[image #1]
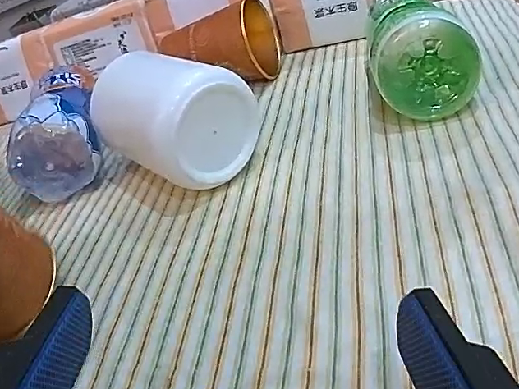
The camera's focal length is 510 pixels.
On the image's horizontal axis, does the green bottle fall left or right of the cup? right
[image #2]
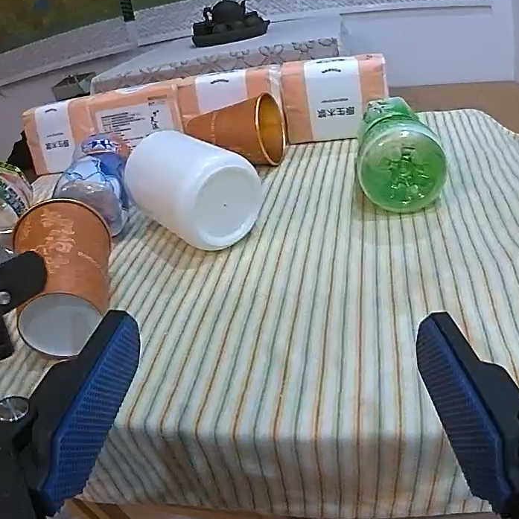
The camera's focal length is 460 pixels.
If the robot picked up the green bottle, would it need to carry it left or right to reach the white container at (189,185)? left
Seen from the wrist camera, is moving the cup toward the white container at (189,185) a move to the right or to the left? right
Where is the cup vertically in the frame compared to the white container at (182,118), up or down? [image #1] up
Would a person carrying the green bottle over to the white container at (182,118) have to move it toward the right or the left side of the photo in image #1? left
